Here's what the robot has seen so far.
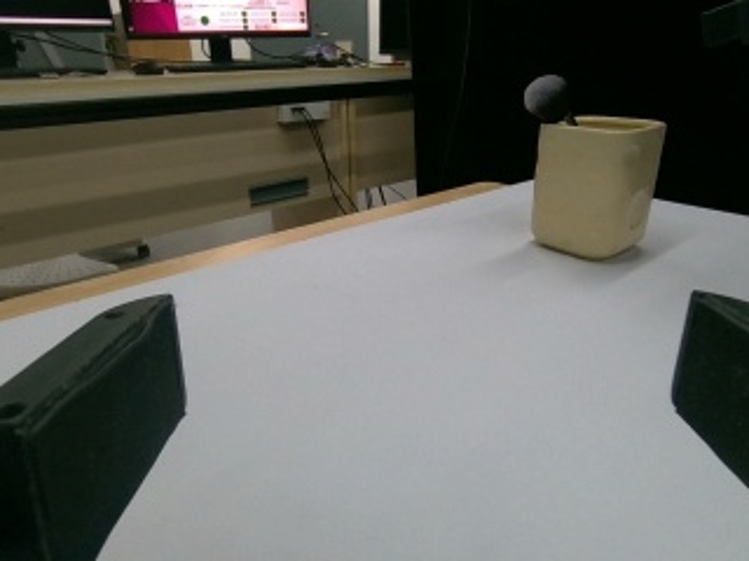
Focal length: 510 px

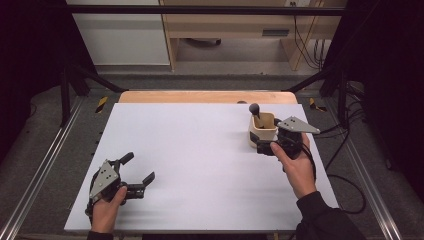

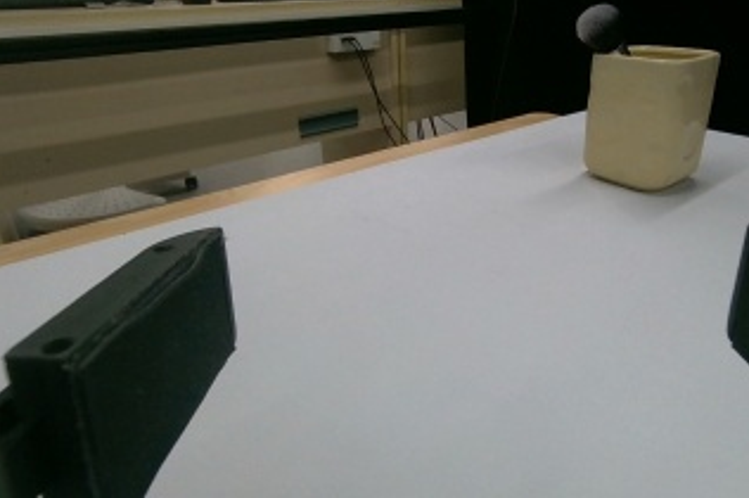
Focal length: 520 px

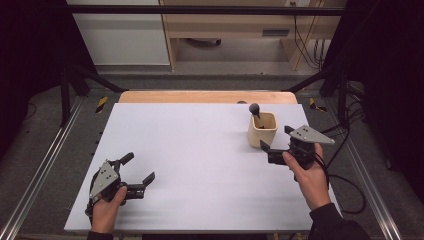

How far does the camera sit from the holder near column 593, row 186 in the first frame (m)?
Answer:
The camera is separated from the holder near column 593, row 186 in the first frame by 0.404 metres.
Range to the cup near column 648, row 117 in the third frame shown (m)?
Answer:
Measured from the camera, the cup near column 648, row 117 in the third frame shown is 0.404 metres away.
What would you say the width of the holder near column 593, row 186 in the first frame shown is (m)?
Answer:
The true width of the holder near column 593, row 186 in the first frame shown is 0.097 metres.
